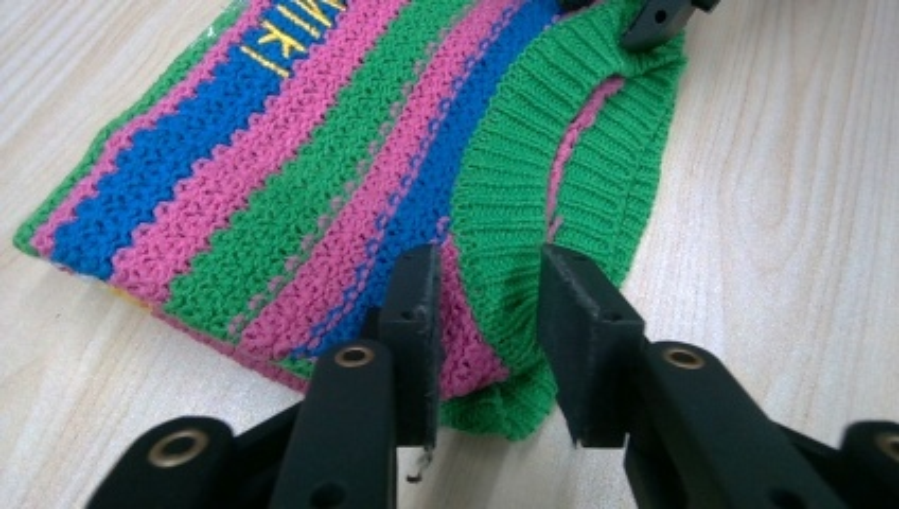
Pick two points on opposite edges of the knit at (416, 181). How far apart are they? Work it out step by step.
Real span ≈ 13.5 cm
Edges: (129, 109), (639, 238)
Apparent span = √((639 - 129)² + (238 - 109)²) = 526 px
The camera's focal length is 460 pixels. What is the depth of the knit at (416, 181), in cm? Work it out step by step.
Depth = focal length · real span / apparent span = 460 · 13.5 / 526 = 11.8 cm
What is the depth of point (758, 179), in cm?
13.7
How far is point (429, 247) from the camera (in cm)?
10.2
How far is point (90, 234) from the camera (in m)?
0.100
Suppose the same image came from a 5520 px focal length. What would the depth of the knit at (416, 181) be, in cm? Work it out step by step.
Depth = focal length · real span / apparent span = 5520 · 13.5 / 526 = 141.7 cm
